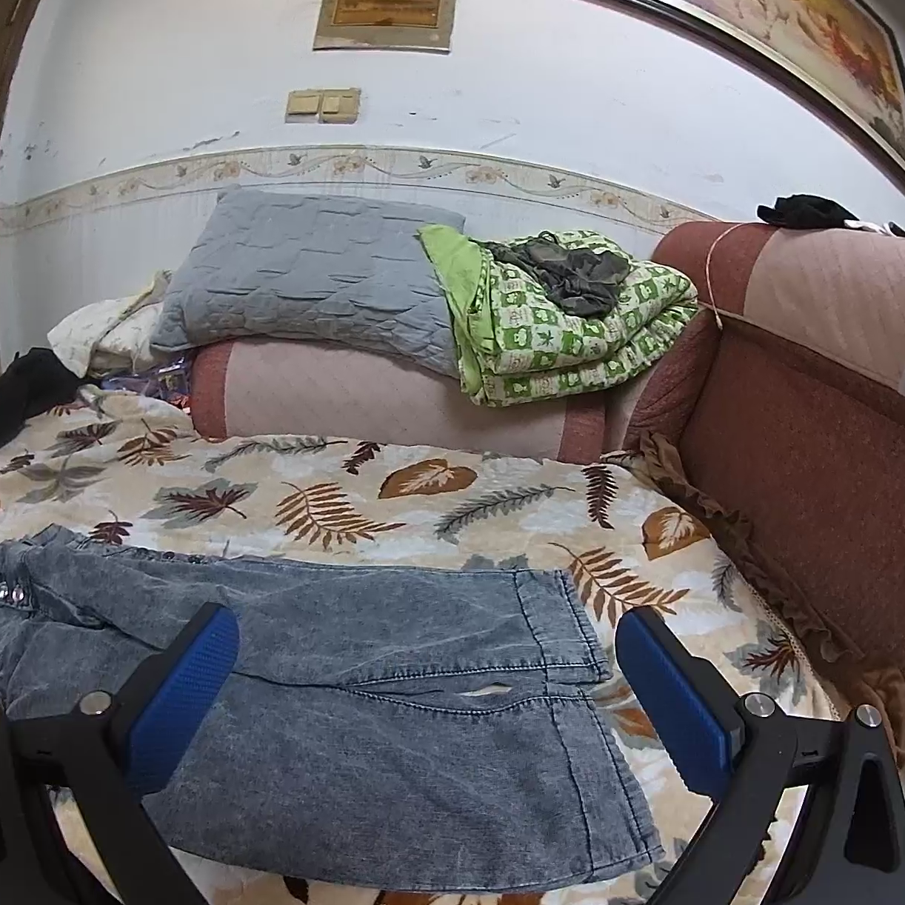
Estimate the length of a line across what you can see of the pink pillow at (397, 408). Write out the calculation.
True size: about 14.3 cm
Edges: (395, 442), (400, 361)
Size in pixels = sqrt((400 - 395)^2 + (442 - 361)^2) = 81 px
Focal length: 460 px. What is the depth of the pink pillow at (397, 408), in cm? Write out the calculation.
Depth = focal length * true size / size in pixels = 460 * 14.3 / 81 = 81.2 cm
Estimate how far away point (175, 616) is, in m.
0.336
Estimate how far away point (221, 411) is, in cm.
78.0
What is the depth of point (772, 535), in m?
0.519
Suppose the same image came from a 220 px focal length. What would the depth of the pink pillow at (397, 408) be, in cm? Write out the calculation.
Depth = focal length * true size / size in pixels = 220 * 14.3 / 81 = 38.8 cm
